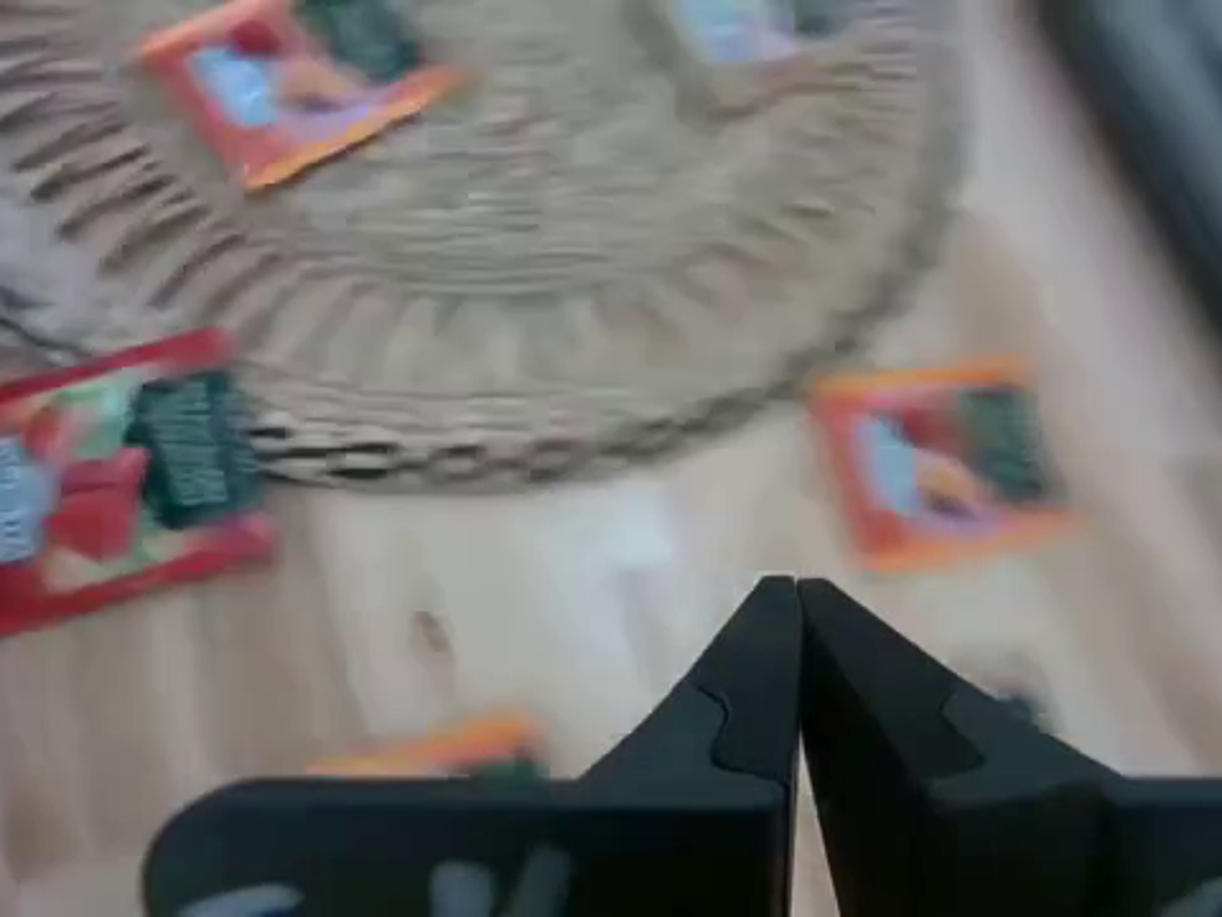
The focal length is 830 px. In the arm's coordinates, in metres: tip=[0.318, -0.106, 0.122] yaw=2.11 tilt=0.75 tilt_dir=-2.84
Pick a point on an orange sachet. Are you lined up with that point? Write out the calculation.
Orange sachet: pixel (940, 464)
Spot straight below the gripper: (648, 691)
Gap right in the picture ~ 0.095 m
Gap up in the picture ~ 0.075 m
Picture right, in the arm's axes = (cos(yaw), sin(yaw)) = (cos(2.11), sin(2.11)) = (-0.513, 0.858)
Picture up, in the arm's axes = (-sin(yaw), cos(yaw)) = (-0.858, -0.513)
Move = gap right * picture right + gap up * picture up = 0.095 * (-0.513, 0.858) + 0.075 * (-0.858, -0.513) = (-0.113, 0.043) m
Goal = tip + move = (0.318, -0.106) + (-0.113, 0.043) = (0.205, -0.063) m
Length of the move = sqrt((-0.113)**2 + 0.043**2) = 0.121 m
Lined up (within 0.02 m)? 0.121 >= 0.02, so no
